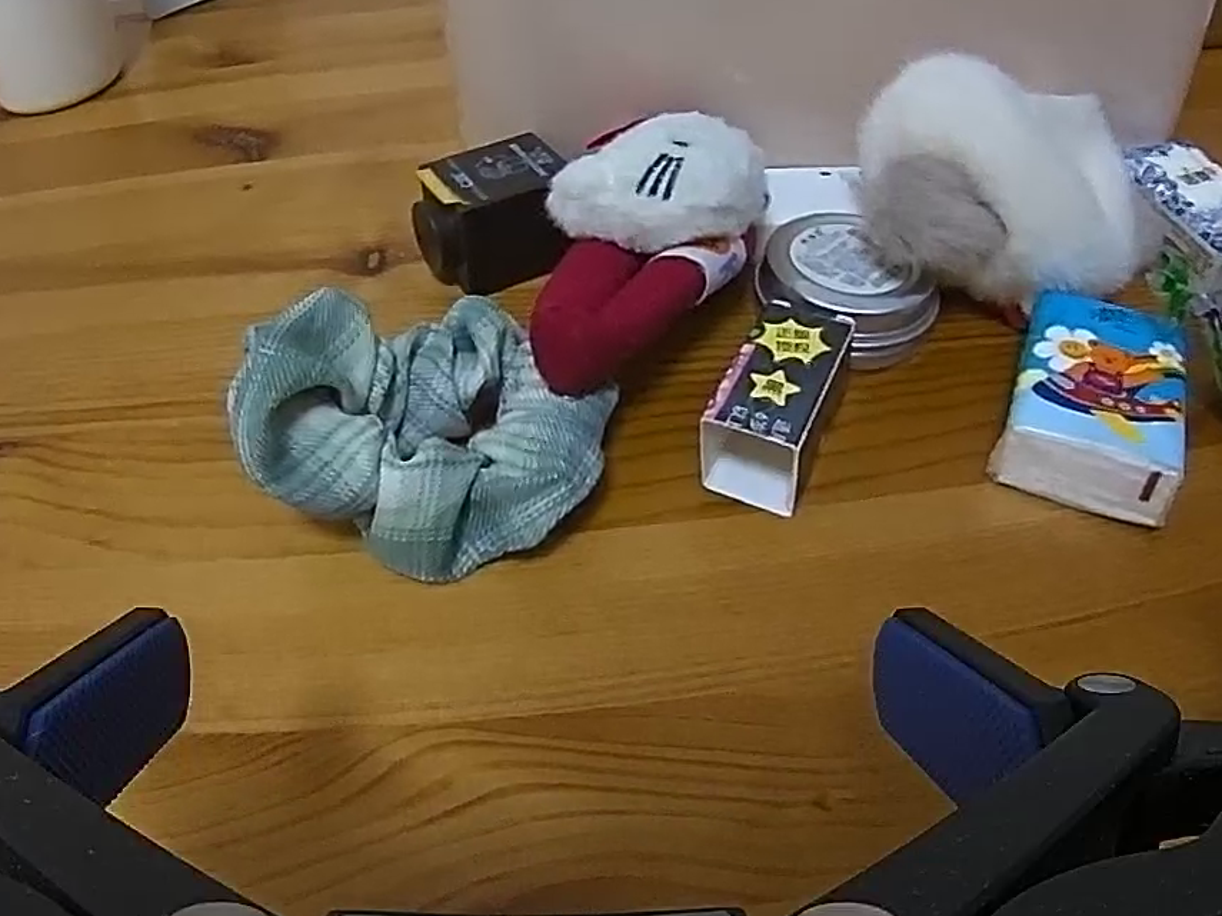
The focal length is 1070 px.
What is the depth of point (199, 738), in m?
0.208
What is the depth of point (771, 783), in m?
0.194
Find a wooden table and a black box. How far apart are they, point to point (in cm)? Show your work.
Wooden table: at (37, 345), depth ≈ 31.2 cm
Black box: at (488, 209), depth ≈ 30.2 cm
Difference across the image ≈ 14.9 cm
Depth difference = 31.2 - 30.2 = 1.0 cm
Distance = √(difference across the image² + depth difference²) = √(14.9² + 1.0²) = 14.9 cm
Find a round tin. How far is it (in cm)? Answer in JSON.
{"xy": [845, 287], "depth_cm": 28.1}
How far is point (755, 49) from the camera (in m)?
0.309
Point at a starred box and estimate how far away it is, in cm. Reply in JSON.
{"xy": [773, 409], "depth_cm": 24.3}
